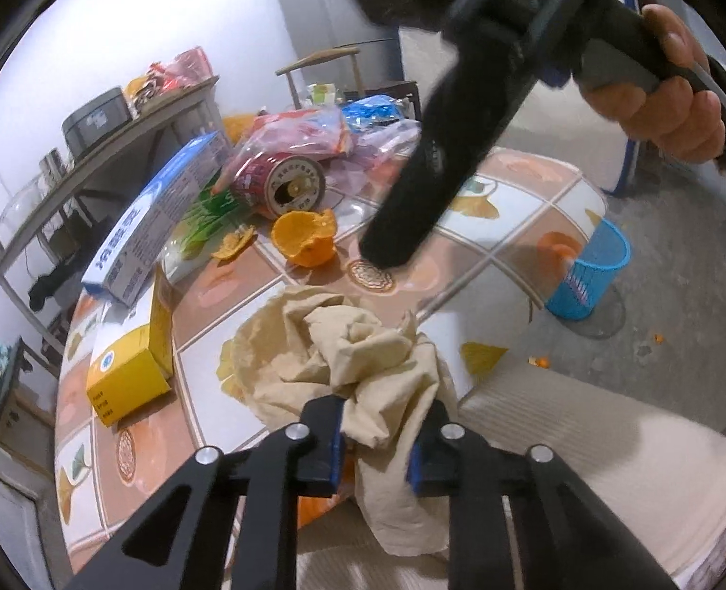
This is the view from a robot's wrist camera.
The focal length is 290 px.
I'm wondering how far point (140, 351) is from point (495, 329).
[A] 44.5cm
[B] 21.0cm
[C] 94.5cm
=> [B] 21.0cm
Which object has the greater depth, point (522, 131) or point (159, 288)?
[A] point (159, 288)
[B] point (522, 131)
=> [B] point (522, 131)
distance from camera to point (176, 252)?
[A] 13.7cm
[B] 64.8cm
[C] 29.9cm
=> [C] 29.9cm
